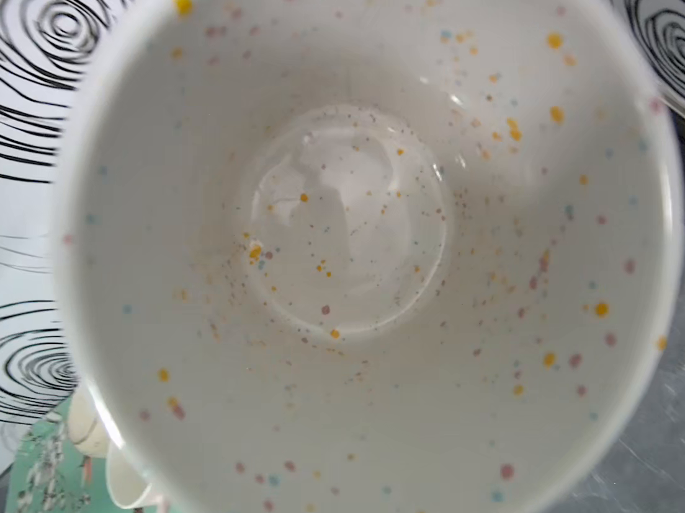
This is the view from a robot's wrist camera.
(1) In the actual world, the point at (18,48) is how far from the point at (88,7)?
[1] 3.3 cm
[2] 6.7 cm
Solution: [2]
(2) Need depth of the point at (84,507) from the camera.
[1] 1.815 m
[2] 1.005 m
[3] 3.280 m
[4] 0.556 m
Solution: [4]
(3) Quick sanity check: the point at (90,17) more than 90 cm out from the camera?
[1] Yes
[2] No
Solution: [2]
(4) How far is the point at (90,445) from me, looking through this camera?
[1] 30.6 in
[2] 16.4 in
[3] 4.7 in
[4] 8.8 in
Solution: [2]
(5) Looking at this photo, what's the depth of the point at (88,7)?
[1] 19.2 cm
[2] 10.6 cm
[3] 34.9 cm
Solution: [3]
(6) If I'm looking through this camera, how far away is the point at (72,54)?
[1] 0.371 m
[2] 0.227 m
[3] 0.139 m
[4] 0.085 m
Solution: [1]
